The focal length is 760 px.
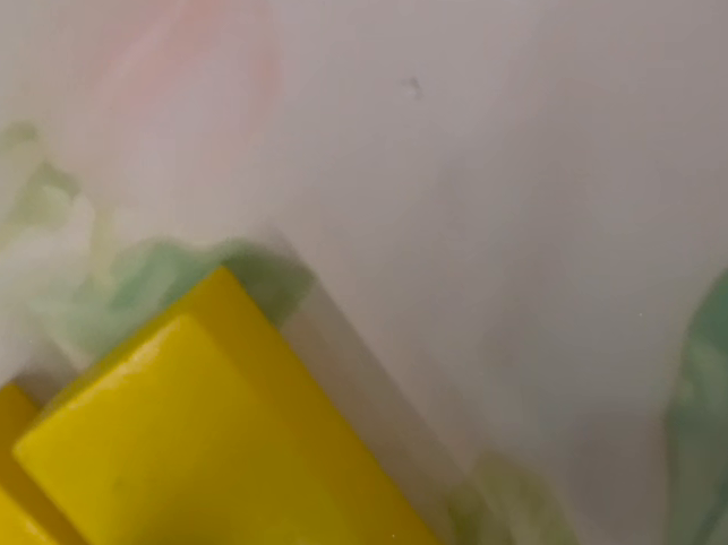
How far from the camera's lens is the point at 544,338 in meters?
0.10

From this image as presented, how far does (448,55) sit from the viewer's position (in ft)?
0.30

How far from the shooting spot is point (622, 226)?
0.311ft

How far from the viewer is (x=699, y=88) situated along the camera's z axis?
0.289ft

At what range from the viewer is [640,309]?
0.322 feet

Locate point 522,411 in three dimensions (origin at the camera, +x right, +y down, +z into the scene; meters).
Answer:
(0.021, 0.017, 0.105)

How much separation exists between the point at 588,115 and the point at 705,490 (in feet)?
0.17

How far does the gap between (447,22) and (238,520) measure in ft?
0.20

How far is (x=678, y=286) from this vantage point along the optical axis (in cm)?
9.7

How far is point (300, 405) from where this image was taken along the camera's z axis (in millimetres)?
99

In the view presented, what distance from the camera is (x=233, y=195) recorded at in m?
0.10

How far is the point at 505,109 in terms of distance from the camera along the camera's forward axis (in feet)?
0.30

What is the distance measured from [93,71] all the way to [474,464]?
7.0 cm

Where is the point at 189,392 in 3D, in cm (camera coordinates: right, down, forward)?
(-2.0, 1.3, 9.2)

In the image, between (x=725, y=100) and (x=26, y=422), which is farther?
(x=26, y=422)

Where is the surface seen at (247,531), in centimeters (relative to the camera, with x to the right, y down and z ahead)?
(-1.4, 2.9, 9.7)

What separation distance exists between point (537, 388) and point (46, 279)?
0.07m

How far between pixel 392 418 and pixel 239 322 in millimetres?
26

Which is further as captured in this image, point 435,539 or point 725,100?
point 435,539
